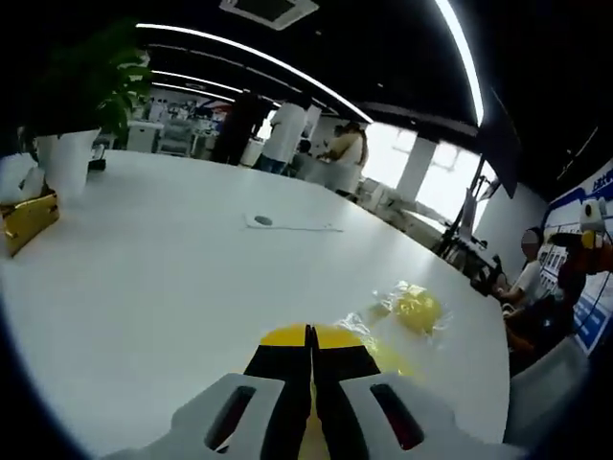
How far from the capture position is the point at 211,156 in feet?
8.18

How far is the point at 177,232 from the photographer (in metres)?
0.27

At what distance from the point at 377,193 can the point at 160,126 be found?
471.3 cm

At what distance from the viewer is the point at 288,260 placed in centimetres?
32.4

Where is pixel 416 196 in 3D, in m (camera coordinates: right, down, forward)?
(2.581, -0.813, 4.435)

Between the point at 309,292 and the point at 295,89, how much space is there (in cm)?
633.4

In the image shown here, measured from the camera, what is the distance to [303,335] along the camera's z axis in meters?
0.09

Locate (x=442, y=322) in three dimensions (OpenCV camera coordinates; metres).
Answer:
(0.249, 0.173, 0.293)

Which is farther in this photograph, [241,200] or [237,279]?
[241,200]

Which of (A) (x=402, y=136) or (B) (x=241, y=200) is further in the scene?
(A) (x=402, y=136)

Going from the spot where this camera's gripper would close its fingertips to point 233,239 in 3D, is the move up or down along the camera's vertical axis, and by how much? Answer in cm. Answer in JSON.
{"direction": "up", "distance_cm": 3.6}

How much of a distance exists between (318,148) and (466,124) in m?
4.66

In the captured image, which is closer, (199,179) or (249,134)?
(199,179)

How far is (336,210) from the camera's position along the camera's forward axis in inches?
30.68

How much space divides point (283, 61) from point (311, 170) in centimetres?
287.0

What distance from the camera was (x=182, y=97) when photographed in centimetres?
386.9

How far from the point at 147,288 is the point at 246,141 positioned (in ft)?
9.25

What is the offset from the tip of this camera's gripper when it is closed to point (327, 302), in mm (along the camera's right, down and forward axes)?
(25, 46, 135)

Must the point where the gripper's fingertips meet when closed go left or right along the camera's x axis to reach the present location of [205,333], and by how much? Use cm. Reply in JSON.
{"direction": "left", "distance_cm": 9.2}

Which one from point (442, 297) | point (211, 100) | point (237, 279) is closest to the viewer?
point (237, 279)

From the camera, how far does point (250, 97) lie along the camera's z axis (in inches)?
88.23

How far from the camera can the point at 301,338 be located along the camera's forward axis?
84 mm

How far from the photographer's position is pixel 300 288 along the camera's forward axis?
0.27 meters

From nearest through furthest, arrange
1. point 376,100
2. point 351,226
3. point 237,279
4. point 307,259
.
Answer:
1. point 237,279
2. point 307,259
3. point 351,226
4. point 376,100

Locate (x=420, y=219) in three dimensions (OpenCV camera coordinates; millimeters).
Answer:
(1237, -116, 2032)

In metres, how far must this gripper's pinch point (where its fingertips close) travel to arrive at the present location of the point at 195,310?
0.12

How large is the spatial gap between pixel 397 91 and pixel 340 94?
1528 millimetres
